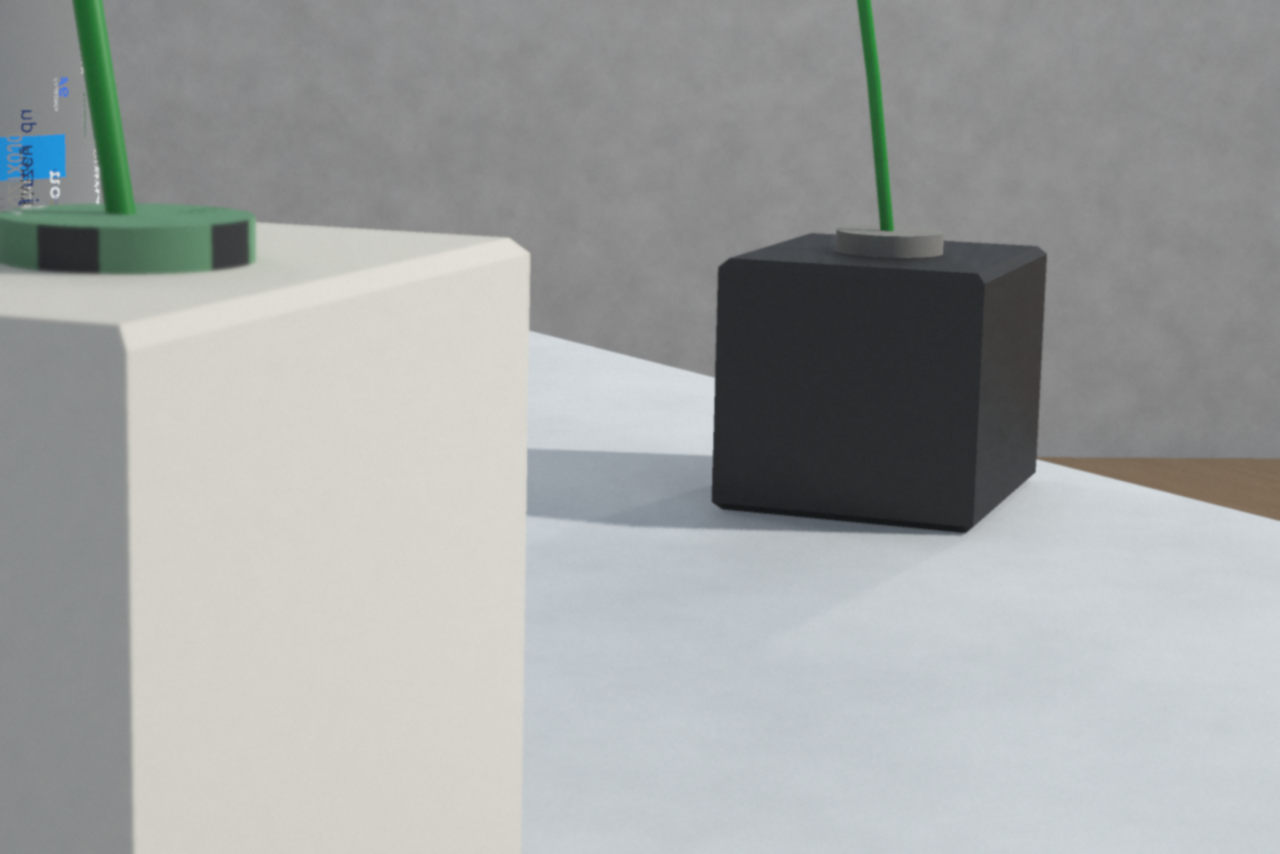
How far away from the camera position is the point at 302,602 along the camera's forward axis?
0.26m

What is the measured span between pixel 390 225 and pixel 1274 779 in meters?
3.83

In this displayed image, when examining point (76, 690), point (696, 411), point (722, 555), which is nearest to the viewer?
point (76, 690)

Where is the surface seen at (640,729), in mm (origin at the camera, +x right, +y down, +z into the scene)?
(0, 50, 409)

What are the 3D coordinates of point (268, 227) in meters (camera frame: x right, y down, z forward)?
(-0.047, -0.025, 0.314)

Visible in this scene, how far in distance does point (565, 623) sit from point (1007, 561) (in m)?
0.11

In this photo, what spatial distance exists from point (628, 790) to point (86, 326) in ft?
0.56

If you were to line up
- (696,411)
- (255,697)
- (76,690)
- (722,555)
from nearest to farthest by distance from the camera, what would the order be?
(76,690) → (255,697) → (722,555) → (696,411)

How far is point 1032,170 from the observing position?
425.0cm

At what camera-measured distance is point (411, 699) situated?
0.941ft

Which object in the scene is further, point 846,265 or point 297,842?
point 846,265

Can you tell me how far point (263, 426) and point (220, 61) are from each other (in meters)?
3.95

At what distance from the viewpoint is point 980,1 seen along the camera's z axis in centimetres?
419.1

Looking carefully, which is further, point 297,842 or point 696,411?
point 696,411

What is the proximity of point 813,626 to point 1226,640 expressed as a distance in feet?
0.26

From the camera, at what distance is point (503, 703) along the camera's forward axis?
313mm

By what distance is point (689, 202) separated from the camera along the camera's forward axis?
420.8 centimetres

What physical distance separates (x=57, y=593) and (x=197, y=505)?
0.052ft

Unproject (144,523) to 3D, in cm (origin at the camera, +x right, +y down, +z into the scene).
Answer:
(-4.5, 0.9, 22.8)

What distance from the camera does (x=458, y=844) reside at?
0.30 m

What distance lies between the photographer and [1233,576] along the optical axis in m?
0.53

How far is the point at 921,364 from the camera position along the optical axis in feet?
1.83

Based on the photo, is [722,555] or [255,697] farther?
[722,555]
